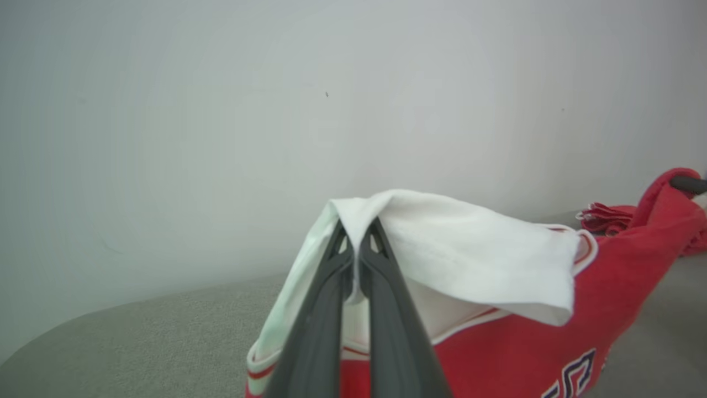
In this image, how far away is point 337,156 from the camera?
0.492m

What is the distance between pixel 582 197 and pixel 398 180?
22.79 inches

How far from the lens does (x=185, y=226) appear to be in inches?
17.81

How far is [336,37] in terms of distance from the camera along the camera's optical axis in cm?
43.2

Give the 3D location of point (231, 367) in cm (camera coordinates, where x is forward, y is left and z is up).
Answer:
(24.3, 11.0, -16.1)

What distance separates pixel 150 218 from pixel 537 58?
80.1 centimetres

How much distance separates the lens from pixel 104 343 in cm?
27.6

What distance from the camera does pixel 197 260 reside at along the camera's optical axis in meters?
0.475

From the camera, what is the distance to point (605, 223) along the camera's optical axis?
17.24 inches

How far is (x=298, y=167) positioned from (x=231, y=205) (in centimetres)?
13.2

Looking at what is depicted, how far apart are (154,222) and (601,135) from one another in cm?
102.5

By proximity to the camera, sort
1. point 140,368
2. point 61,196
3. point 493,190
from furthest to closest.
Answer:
point 493,190
point 61,196
point 140,368

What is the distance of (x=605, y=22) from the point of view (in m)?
0.578

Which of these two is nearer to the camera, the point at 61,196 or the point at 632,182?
the point at 61,196

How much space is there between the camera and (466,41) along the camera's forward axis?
0.497 metres

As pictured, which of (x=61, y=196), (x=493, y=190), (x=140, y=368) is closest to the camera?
(x=140, y=368)

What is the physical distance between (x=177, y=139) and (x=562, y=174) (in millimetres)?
851

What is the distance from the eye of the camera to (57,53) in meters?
0.336

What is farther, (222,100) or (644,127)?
(644,127)

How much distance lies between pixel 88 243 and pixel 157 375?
0.316 metres

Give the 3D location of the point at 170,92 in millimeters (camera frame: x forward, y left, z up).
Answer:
(390, 267, 148)

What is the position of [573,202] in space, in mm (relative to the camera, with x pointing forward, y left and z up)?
(721, -608, -29)

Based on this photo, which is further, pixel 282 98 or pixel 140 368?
pixel 282 98
